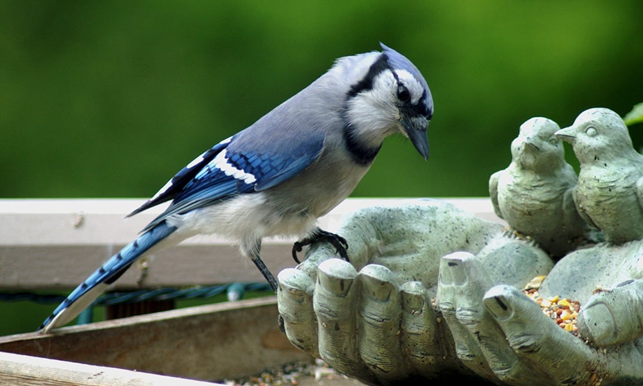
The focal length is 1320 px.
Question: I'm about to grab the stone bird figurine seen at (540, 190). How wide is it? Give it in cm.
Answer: 4.6 centimeters

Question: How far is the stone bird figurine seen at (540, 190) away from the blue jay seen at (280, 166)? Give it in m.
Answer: 0.159 meters

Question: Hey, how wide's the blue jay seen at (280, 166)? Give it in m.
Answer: 0.094 meters

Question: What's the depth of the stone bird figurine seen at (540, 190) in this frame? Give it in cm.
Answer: 70.1 centimeters

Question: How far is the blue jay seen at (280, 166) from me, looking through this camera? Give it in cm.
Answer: 77.4 centimeters

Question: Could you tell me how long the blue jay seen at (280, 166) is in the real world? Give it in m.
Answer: 0.267 meters

